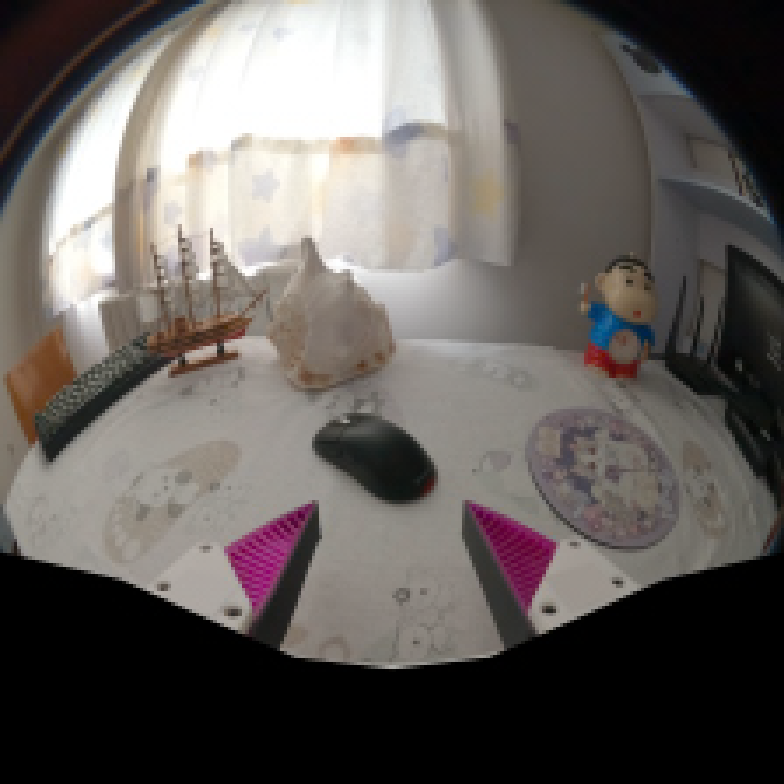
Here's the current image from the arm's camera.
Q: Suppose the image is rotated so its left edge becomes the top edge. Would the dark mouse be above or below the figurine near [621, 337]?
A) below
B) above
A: B)
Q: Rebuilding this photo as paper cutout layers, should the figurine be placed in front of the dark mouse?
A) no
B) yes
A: A)
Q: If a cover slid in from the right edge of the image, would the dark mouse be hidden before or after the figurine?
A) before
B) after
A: B)
